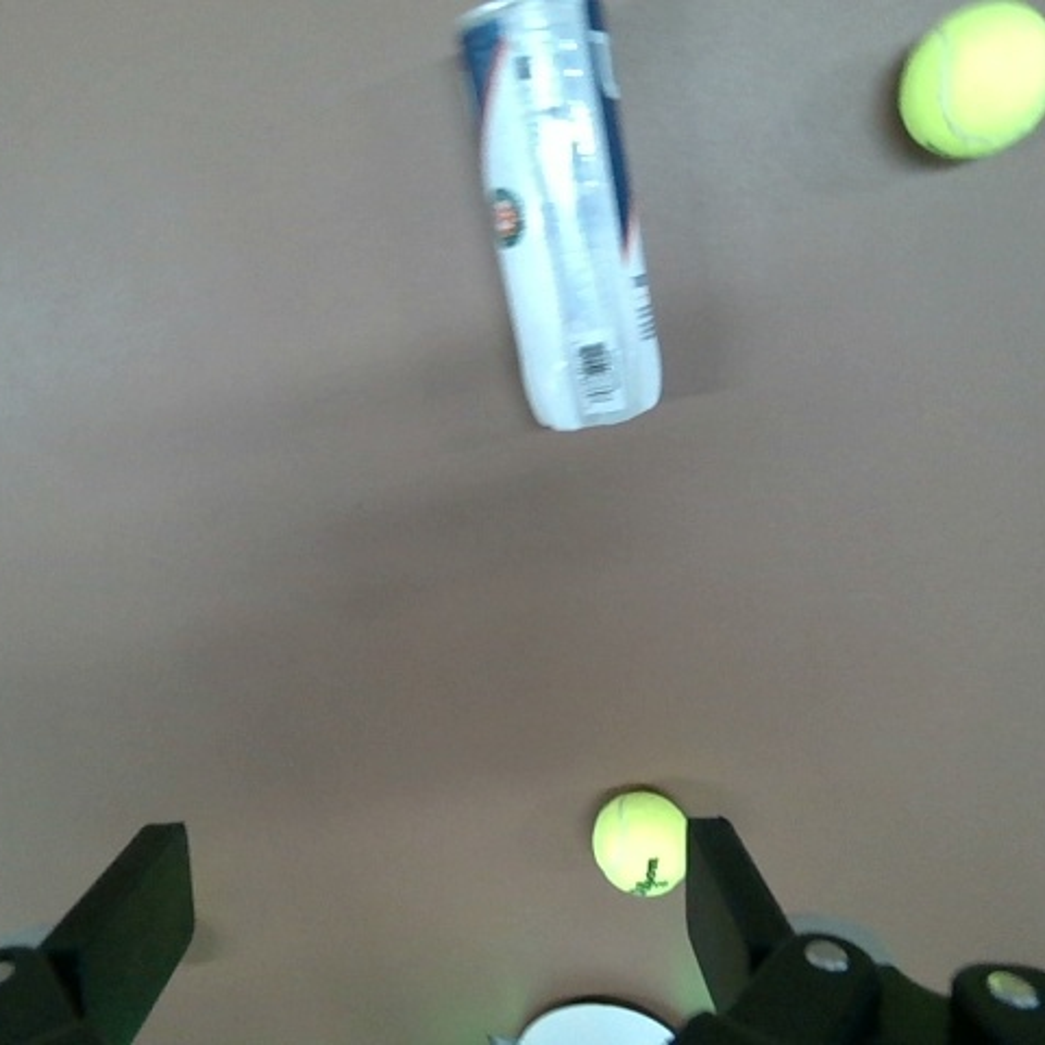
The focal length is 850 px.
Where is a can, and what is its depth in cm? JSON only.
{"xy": [541, 75], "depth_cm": 40.5}
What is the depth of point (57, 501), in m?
0.593
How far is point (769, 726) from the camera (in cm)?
57.2
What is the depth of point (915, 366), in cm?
47.9
